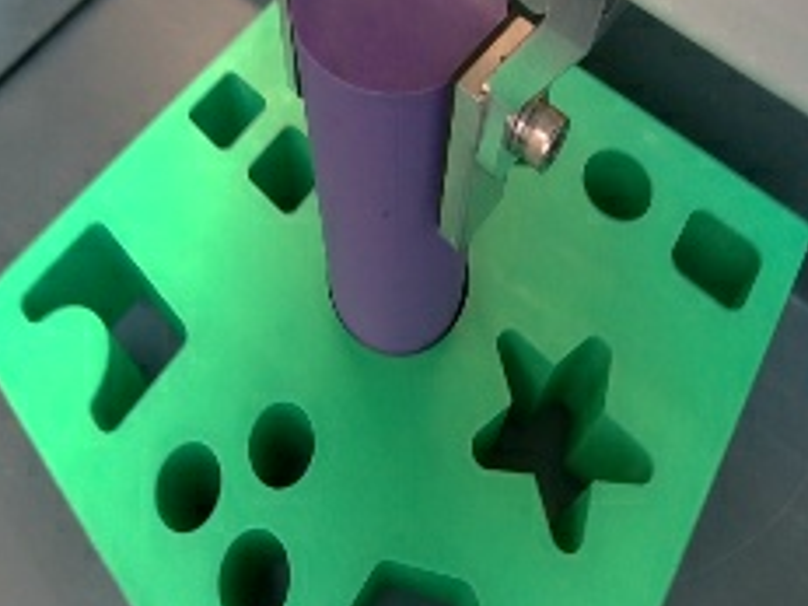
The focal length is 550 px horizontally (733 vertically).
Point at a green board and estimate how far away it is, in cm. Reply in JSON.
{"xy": [250, 478], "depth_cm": 17.7}
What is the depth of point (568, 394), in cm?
22.3
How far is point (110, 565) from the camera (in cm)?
16.7
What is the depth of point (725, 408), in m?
0.18
